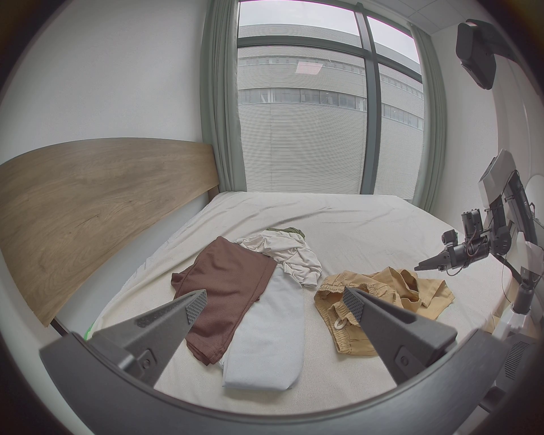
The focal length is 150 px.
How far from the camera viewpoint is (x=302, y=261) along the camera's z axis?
1.517ft

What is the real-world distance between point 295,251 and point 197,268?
31.7cm

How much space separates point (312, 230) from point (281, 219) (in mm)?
182

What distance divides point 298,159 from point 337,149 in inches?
17.00

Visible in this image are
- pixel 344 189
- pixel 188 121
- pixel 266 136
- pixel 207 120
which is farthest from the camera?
pixel 344 189

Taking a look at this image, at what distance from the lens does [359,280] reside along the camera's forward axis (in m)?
0.33

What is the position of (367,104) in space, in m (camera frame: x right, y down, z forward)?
(1.028, -1.219, 1.155)

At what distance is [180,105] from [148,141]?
1.708ft

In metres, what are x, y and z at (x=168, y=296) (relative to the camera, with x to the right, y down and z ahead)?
(-0.309, 0.234, 0.345)

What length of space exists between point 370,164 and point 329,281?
151.8 centimetres

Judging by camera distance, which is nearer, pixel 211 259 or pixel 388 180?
pixel 211 259

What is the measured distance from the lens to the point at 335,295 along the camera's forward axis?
339 mm

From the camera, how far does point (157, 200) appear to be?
58.5cm

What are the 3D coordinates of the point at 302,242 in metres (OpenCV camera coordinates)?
(0.118, 0.096, 0.566)

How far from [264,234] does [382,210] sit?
3.060ft

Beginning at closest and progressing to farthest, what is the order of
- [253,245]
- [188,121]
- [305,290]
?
[305,290]
[253,245]
[188,121]

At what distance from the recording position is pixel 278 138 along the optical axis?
1344mm

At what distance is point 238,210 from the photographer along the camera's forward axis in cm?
95.1

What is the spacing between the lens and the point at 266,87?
3.758 feet

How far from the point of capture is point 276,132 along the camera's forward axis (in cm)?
132.3

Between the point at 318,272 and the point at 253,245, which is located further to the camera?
the point at 253,245

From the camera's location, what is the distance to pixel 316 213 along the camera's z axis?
904 mm

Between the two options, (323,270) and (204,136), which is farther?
(204,136)
